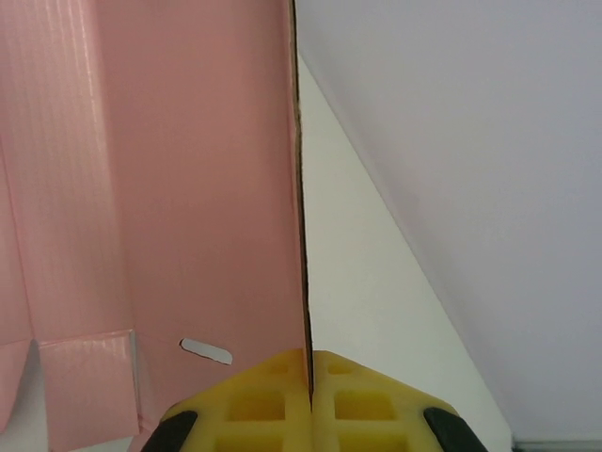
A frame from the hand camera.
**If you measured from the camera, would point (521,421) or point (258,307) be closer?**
point (258,307)

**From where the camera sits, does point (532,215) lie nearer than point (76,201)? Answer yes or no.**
no

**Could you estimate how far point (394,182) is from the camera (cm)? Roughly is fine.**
~52 cm

